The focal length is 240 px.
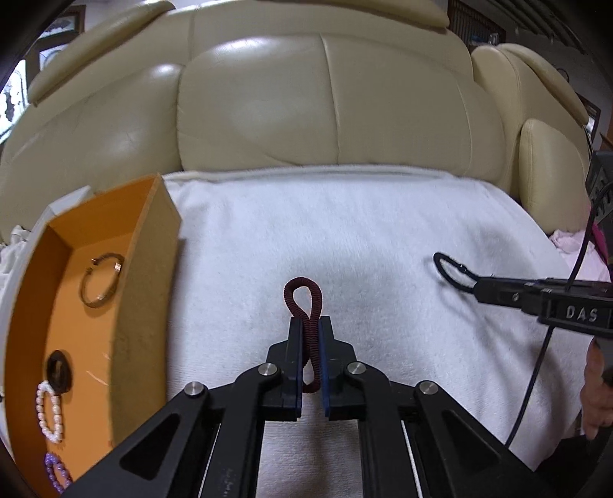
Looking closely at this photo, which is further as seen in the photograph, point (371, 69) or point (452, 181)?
point (452, 181)

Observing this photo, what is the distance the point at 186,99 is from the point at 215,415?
0.411 metres

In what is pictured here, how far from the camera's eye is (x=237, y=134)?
28.4 cm

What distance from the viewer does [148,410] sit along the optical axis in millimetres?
96

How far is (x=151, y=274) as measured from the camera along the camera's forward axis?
14.1 cm

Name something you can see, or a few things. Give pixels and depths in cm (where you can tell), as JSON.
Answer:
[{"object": "white towel", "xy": [345, 229], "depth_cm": 22.3}, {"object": "metal bangle", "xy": [102, 280]}, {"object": "purple bead bracelet", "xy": [57, 472]}, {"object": "pearl bracelet", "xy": [47, 413]}, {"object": "dark red coiled band", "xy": [302, 294]}, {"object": "orange open box", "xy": [146, 276], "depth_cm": 13.4}]

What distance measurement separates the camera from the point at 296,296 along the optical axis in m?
0.172

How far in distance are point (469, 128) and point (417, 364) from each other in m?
0.425

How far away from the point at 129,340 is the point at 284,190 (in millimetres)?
227

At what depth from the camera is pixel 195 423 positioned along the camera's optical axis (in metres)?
0.052

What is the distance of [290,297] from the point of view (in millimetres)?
129

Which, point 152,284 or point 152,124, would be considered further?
point 152,124

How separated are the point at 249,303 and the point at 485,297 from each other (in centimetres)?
17.5

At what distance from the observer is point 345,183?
0.287m

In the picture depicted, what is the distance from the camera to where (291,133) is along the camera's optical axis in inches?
11.17

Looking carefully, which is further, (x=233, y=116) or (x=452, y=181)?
(x=452, y=181)

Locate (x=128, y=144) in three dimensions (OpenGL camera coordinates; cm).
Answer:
(-28.9, 19.3, -26.4)

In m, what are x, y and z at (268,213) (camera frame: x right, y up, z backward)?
(-0.039, 0.052, -0.241)
